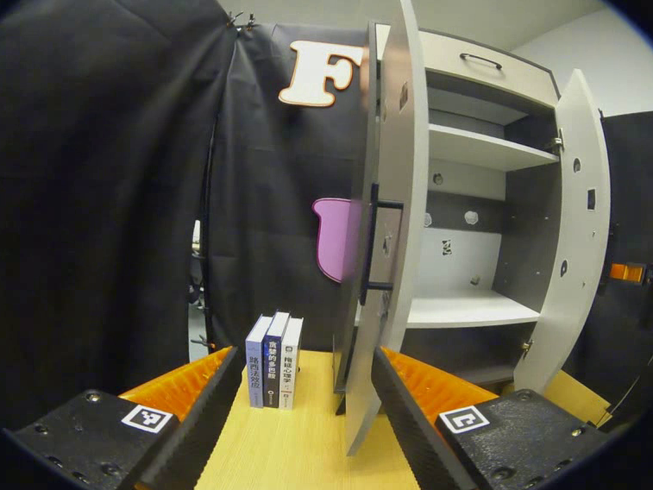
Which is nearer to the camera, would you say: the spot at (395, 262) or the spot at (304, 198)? The spot at (395, 262).
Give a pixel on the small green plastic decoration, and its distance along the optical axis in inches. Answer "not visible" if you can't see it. not visible
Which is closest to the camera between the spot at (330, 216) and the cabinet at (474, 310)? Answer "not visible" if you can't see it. The cabinet at (474, 310).
